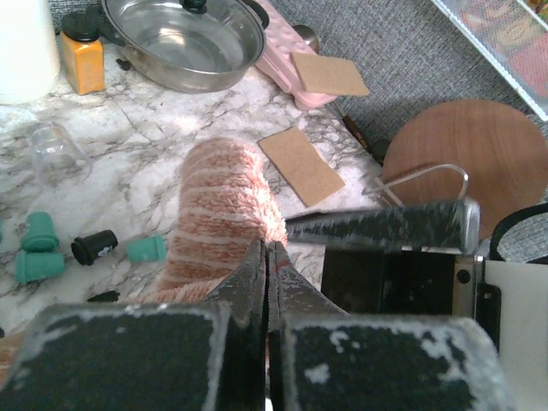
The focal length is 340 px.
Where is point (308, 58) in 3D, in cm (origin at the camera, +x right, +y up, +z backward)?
(6.9, 29.3, -66.0)

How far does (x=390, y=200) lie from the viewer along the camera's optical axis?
2.073 feet

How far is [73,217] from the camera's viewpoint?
0.419 m

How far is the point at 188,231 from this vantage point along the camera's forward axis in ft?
0.559

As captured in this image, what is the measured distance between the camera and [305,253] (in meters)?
0.526

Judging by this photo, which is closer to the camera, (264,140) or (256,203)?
(256,203)

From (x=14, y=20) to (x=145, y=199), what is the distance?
0.248m

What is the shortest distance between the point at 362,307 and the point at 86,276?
1.124 ft

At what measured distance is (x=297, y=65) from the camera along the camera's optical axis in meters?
0.638

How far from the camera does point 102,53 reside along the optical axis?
470 millimetres

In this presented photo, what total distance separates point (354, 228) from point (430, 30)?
60.4 centimetres

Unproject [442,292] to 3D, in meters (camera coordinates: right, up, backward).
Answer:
(0.082, -0.042, -0.161)

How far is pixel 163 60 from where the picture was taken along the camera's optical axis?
0.504 meters

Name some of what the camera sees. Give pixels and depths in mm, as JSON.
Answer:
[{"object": "sock", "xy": [222, 197], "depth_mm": 162}]

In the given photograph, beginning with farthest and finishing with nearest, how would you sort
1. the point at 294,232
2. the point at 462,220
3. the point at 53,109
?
the point at 53,109 → the point at 294,232 → the point at 462,220

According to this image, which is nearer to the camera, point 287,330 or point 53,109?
point 287,330

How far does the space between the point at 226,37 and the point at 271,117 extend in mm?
195

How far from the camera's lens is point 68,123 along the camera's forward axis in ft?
1.569
